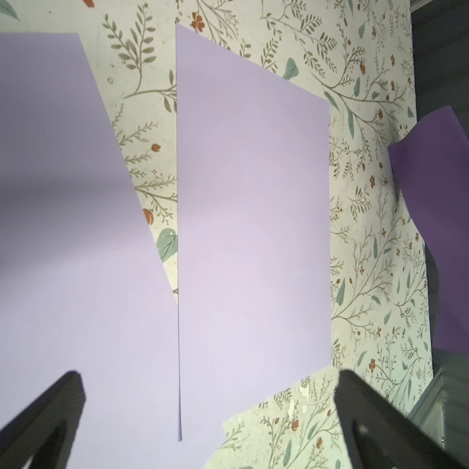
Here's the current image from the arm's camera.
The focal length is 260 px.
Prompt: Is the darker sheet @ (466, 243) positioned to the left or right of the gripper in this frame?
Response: Right.

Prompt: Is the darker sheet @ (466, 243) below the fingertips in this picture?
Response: No.

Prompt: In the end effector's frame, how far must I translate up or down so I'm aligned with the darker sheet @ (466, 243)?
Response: Down by 6.8 cm.

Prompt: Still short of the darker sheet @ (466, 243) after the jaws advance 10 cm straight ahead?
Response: Yes.

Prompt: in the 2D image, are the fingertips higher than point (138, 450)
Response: Yes.

